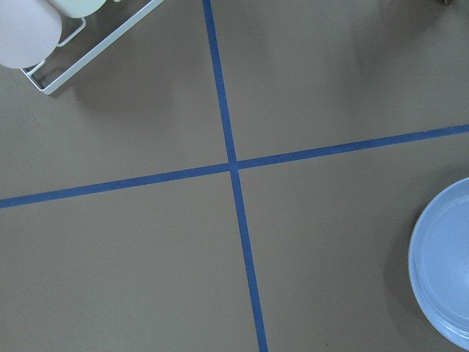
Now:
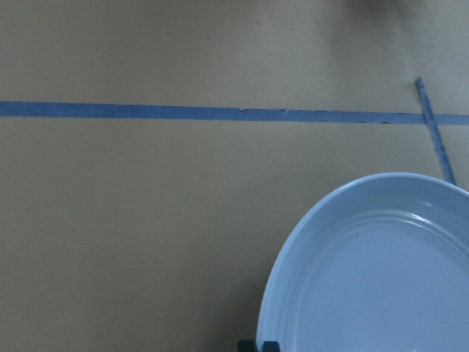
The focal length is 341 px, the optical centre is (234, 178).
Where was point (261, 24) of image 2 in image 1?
[434, 67]
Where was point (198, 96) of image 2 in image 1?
[400, 128]
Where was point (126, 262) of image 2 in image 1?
[376, 221]
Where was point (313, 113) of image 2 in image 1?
out of view
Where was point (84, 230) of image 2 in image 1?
[356, 208]
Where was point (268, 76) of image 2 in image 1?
[440, 105]
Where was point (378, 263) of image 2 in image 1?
out of view
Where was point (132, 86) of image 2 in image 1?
[364, 129]
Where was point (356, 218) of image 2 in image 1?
out of view
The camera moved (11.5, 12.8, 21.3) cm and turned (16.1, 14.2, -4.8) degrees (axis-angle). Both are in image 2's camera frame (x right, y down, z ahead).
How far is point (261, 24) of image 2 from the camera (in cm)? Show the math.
Match in image 1: (434, 67)
Lens distortion: small
Corrected for the turn = (434, 67) rotated by (-16.1, -14.2, 4.8) degrees = (331, 184)
Disparity in y = 184 − 24 = 160 px
Pixels from centre = 184 − 178 = 6 px
Depth = (focal length × move down − pixels from centre × move ahead) ÷ disparity = (341 × 12.8 − 6 × 21.3) ÷ 160 = (4364.8 − 127.8) ÷ 160 = 4237 ÷ 160 = 26.5 cm
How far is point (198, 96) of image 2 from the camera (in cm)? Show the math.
Match in image 1: (400, 128)
Lens distortion: small
Corrected for the turn = (400, 128) rotated by (-16.1, -14.2, 4.8) degrees = (304, 235)
Disparity in y = 235 − 96 = 139 px
Pixels from centre = 235 − 178 = 57 px
Depth = (focal length × move down − pixels from centre × move ahead) ÷ disparity = (341 × 12.8 − 57 × 21.3) ÷ 139 = (4364.8 − 1214.1) ÷ 139 = 3150.7 ÷ 139 = 22.7 cm
